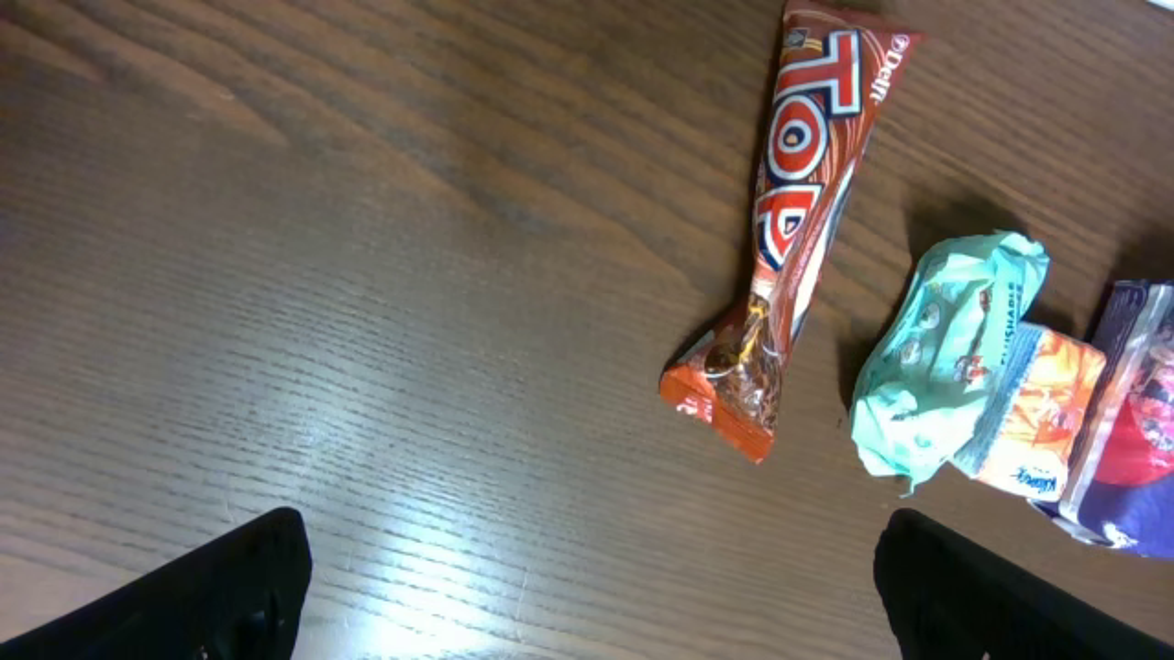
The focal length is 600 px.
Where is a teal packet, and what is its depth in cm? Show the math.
Position in the image: (930, 373)
Opposite edges: (880, 476), (1002, 233)
Span in pixels = √((1002 − 880)² + (476 − 233)²) = 272 px
Actual span ≈ 11.1 cm
Depth = focal length × actual span / span in pixels = 600 × 11.1 / 272 = 24.5 cm
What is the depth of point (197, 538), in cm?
23.7
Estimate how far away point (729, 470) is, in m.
0.274
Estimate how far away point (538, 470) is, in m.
0.257
